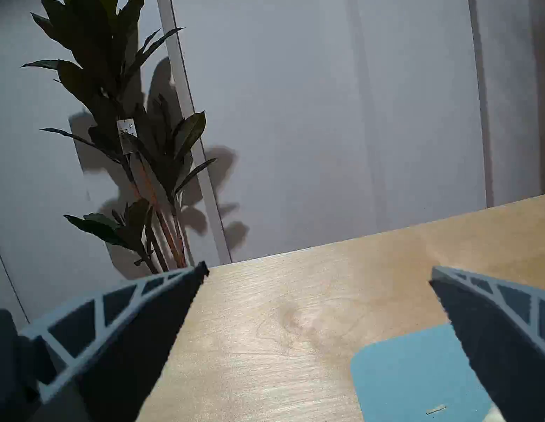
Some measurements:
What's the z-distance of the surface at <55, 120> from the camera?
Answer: 161.8 cm.
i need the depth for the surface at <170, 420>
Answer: 30.8 cm.
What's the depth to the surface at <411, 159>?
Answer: 146.6 cm.
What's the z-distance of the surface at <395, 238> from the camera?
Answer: 53.3 cm.
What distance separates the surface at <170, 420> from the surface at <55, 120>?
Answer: 173.6 cm.
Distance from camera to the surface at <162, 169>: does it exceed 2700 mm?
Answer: No.
